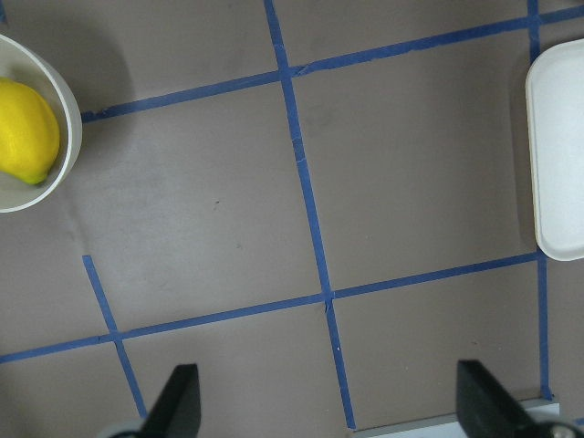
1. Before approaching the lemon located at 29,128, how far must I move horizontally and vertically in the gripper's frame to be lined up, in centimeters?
left 24.3 cm, then up 11.3 cm
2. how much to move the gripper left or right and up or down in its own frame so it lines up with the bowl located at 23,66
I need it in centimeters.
left 27.0 cm, then up 17.5 cm
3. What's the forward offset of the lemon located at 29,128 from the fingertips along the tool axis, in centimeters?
roughly 22.1 cm
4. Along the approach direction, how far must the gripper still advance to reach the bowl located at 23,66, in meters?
roughly 0.261 m
